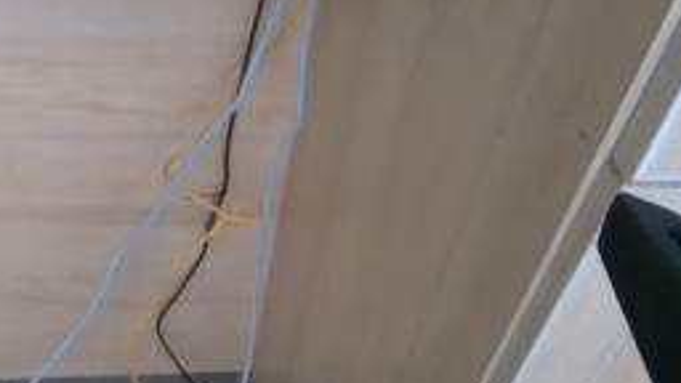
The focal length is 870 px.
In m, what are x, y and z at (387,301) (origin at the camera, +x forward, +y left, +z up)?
(0.627, -0.030, -0.080)

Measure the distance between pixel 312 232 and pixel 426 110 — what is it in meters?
0.299

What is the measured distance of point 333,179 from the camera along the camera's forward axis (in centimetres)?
76.1

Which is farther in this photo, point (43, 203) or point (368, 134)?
point (43, 203)

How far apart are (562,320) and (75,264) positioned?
69.3cm

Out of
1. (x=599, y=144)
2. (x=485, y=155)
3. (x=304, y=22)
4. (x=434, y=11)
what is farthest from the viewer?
(x=304, y=22)

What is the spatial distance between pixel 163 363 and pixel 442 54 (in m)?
0.733

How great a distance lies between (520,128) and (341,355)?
0.346 metres

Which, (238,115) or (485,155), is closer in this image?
(485,155)

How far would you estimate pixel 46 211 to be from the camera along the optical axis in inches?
36.17

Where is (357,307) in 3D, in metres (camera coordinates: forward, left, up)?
(0.691, -0.010, -0.092)

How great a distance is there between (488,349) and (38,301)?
2.298 ft

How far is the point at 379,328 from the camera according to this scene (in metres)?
0.640

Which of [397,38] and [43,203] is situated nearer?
[397,38]

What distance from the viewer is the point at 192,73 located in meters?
0.833

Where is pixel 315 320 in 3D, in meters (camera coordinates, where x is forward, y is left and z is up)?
(0.823, 0.027, -0.123)

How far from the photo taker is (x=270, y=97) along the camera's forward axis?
864 millimetres

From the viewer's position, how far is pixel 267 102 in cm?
86.9

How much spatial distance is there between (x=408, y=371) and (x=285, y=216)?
0.378 metres

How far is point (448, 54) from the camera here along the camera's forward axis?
1.734 feet

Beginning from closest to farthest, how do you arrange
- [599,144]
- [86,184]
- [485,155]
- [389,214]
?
[599,144], [485,155], [389,214], [86,184]

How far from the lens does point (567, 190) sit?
40.1 centimetres

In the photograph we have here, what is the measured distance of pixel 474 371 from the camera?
0.483 meters
